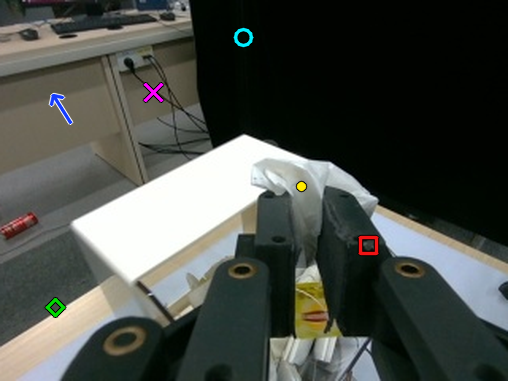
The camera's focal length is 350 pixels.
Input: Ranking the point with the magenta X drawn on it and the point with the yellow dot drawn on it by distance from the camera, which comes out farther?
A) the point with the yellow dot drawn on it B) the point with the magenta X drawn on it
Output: B
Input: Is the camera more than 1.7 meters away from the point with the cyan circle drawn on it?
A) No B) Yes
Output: A
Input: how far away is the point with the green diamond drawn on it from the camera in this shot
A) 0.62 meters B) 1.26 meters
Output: B
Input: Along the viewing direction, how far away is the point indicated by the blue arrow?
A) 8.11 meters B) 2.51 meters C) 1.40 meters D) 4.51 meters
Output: C
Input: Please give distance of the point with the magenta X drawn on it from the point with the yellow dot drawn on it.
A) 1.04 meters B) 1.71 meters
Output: B
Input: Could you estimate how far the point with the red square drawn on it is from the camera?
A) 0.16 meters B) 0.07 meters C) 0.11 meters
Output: B
